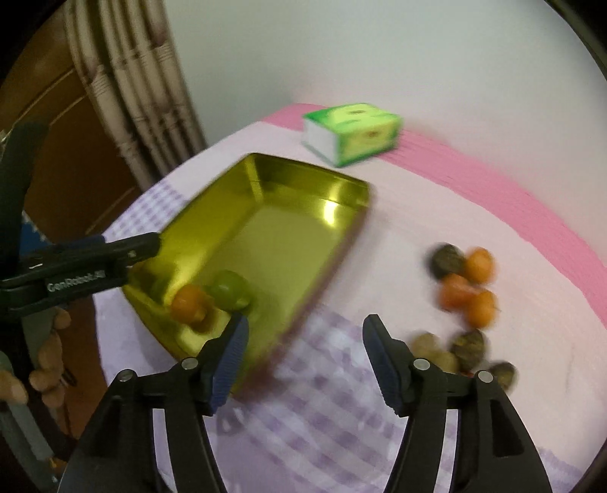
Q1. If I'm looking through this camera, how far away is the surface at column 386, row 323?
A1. 19.3 cm

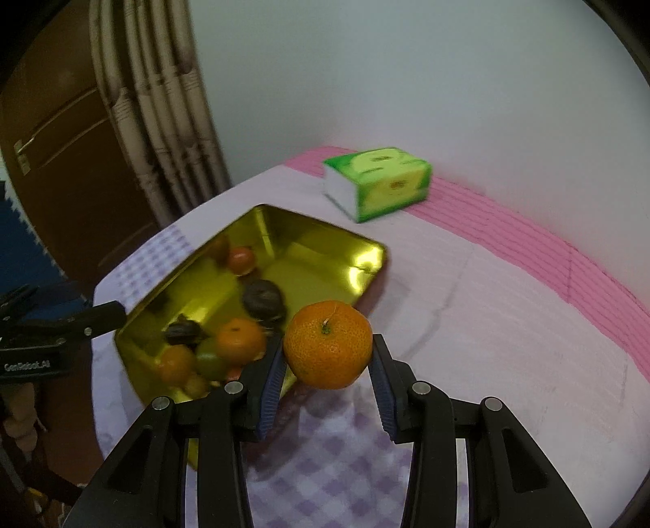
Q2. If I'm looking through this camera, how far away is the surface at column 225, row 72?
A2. 60.0 cm

